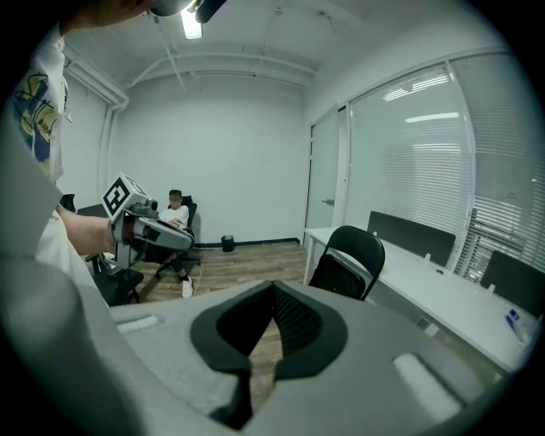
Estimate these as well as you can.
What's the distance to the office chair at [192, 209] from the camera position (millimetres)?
1741
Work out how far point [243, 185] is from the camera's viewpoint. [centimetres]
212.4
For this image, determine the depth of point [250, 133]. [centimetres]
195.5
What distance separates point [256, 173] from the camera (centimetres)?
214.3
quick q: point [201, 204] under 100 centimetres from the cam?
No
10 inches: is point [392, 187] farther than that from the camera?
Yes
